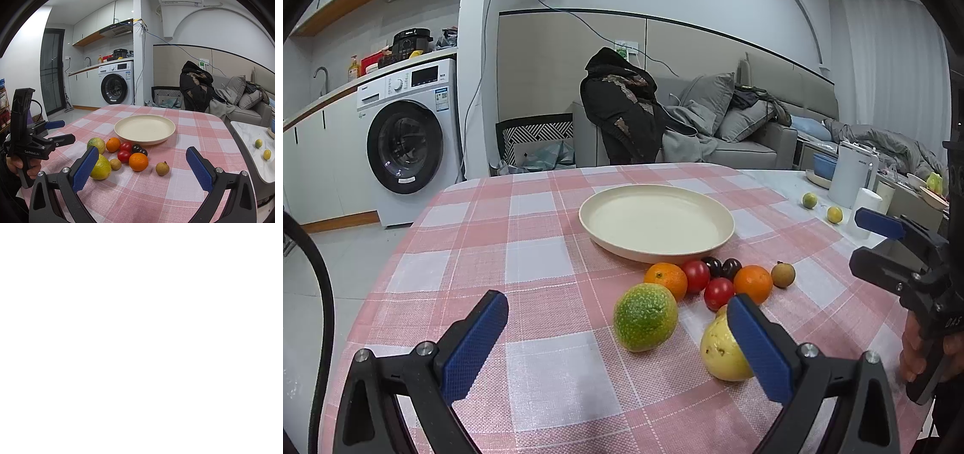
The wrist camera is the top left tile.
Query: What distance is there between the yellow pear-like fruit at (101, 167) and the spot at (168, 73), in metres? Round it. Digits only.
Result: 1.83
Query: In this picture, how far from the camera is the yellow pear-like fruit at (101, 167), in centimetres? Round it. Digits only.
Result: 16
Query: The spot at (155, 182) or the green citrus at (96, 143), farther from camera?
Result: green citrus at (96, 143)
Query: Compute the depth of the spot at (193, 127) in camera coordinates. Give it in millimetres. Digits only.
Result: 360
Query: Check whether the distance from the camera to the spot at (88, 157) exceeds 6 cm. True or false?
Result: True
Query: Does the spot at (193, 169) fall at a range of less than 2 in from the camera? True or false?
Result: False
